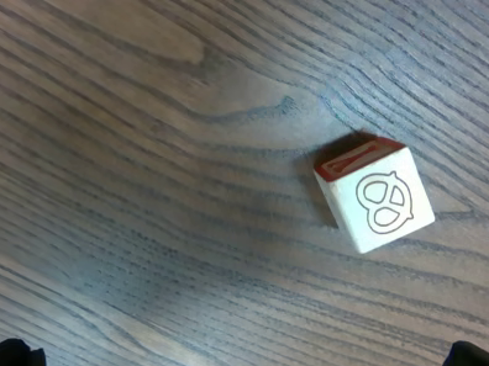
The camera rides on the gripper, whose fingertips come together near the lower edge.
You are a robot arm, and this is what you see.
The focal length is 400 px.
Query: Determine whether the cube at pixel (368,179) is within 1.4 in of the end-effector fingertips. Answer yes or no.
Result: no
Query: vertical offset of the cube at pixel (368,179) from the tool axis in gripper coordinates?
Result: 1.0 in up
